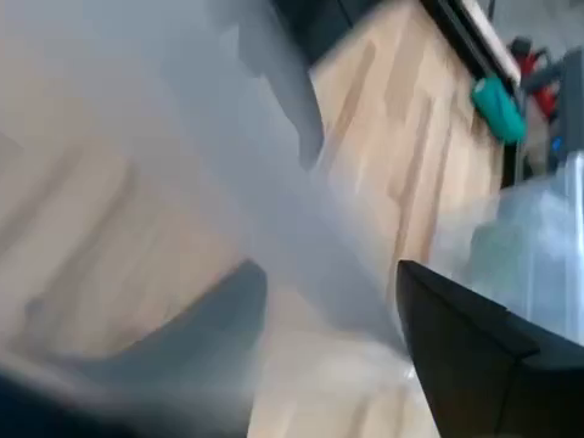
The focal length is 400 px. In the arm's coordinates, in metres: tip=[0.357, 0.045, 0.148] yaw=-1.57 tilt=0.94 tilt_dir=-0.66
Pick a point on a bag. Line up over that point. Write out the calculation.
Bag: at (152, 146)
Spot straight below the gripper: (131, 319)
Offset right in the picture: about -0.002 m
Offset up in the picture: about 0.110 m
Picture right, in the arm's axes = (cos(yaw), sin(yaw)) = (cos(-1.57), sin(-1.57)) = (0.001, -1.000)
Picture up, in the arm's axes = (-sin(yaw), cos(yaw)) = (1.000, 0.001)
Move = offset right * picture right + offset up * picture up = -0.002 * (0.001, -1.000) + 0.110 * (1.000, 0.001) = (0.110, 0.002) m
Goal = tip + move = (0.357, 0.045) + (0.110, 0.002) = (0.467, 0.047) m
Distance to move = sqrt(0.110^2 + 0.002^2) = 0.110 m
Lined up before moving (within 0.02 m)? 0.110 >= 0.02, so no
